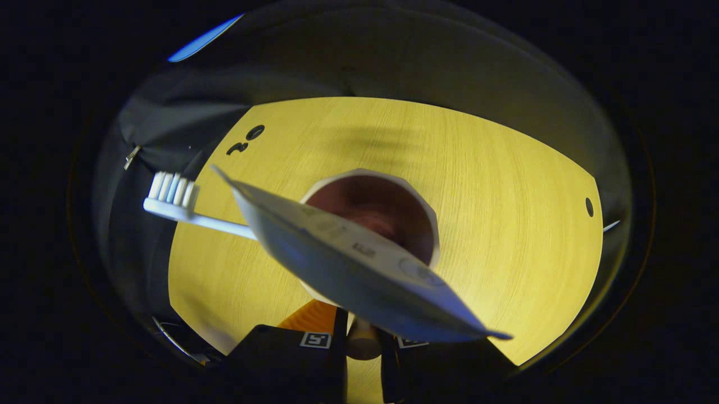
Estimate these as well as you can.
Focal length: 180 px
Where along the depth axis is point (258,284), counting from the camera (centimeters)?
22.4

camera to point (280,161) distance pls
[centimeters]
29.6

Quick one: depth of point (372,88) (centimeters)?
28.3

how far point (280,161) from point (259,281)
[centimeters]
23.4

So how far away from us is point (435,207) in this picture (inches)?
9.0

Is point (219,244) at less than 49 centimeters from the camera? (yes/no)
Yes

